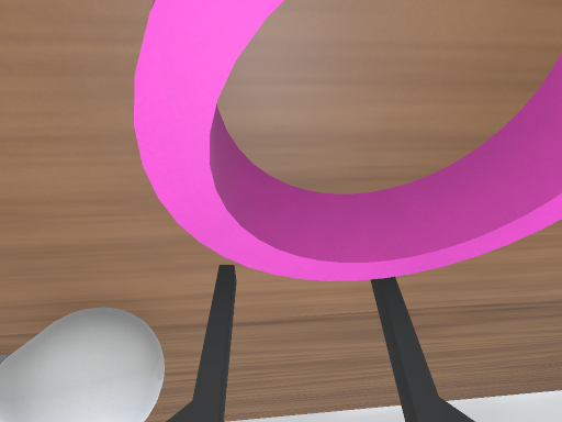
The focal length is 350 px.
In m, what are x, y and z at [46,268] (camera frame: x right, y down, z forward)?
(-0.086, 0.021, 0.128)

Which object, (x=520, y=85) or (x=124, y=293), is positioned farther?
(x=124, y=293)

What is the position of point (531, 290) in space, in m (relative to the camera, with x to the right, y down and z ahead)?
(0.138, 0.044, 0.191)

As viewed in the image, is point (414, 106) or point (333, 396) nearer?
point (414, 106)

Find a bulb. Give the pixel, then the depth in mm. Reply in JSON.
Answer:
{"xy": [83, 370], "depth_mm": 123}

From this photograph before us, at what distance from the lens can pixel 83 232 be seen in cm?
11.2

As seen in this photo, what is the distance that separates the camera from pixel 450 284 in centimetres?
17.3

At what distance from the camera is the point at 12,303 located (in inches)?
5.83

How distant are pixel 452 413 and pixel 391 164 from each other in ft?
0.213

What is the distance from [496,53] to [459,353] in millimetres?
305

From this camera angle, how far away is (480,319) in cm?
23.4

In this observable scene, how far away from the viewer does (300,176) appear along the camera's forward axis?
0.328 ft

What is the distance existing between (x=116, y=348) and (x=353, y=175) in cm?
10.9

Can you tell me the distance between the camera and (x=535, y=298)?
202 mm

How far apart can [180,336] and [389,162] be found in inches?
6.63

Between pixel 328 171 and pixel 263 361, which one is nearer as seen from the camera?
pixel 328 171

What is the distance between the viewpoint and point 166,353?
232 mm

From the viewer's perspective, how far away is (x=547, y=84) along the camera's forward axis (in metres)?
0.080
